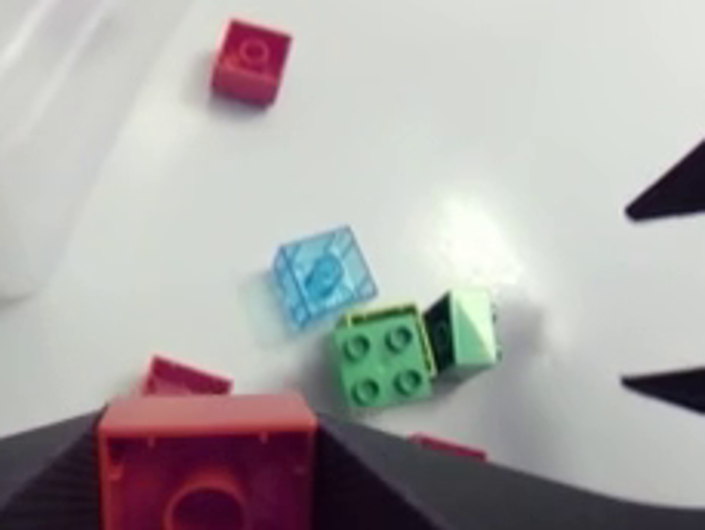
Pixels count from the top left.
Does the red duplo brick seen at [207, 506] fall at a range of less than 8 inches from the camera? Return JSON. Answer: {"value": true}
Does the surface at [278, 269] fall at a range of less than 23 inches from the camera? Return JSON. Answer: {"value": true}
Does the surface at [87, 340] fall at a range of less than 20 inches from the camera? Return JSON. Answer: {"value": true}
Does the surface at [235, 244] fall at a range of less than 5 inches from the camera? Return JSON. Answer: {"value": false}
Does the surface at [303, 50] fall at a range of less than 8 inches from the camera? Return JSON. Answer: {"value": false}
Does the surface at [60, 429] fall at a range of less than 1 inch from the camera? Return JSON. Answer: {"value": false}
